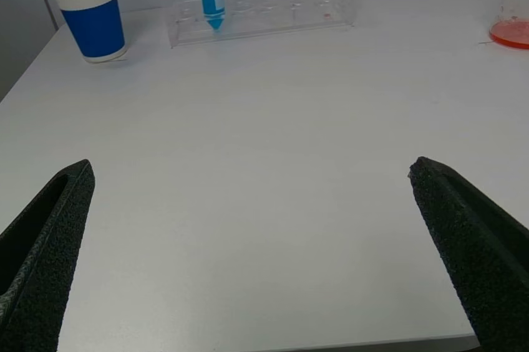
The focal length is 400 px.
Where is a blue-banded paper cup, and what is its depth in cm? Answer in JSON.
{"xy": [87, 2], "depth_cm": 46.2}
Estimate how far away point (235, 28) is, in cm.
52.9
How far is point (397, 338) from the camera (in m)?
0.211
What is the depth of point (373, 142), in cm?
32.8
